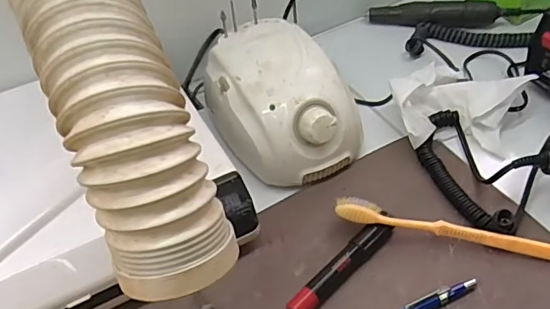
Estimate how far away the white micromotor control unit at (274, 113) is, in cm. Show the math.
Endpoints: (240, 26), (321, 179)
Physical span ≈ 15.0 cm
Span in pixels = √((321 - 240)² + (179 - 26)²) = 173 px
Focal length ≈ 520 px
Depth = focal length × physical span / span in pixels = 520 × 15.0 / 173 = 45.1 cm
